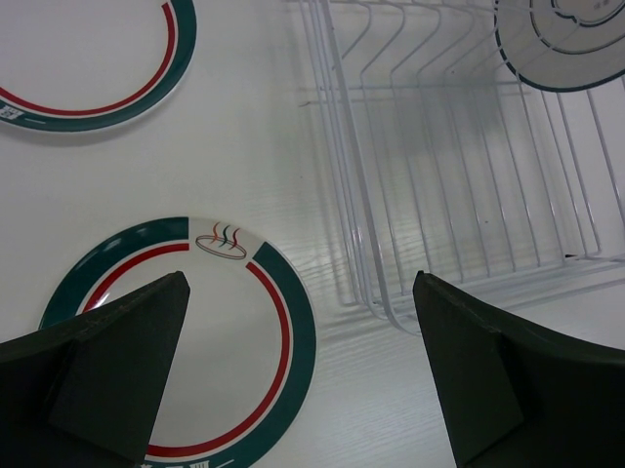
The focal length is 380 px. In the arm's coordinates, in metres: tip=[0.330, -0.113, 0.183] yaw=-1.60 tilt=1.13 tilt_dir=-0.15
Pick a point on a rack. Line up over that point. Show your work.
Rack: at (472, 175)
Where the gripper would land: (256, 306)
Offset right in the picture ~ 0.217 m
Offset up in the picture ~ 0.132 m
Picture right, in the arm's axes = (cos(yaw), sin(yaw)) = (cos(-1.60), sin(-1.60)) = (-0.029, -1.000)
Picture up, in the arm's axes = (-sin(yaw), cos(yaw)) = (1.000, -0.029)
Move = offset right * picture right + offset up * picture up = 0.217 * (-0.029, -1.000) + 0.132 * (1.000, -0.029) = (0.126, -0.221) m
New position = tip + move = (0.330, -0.113) + (0.126, -0.221) = (0.456, -0.334) m
Distance to move = sqrt(0.126**2 + (-0.221)**2) = 0.254 m
Lined up before the move (within 0.02 m)? 0.254 >= 0.02, so no
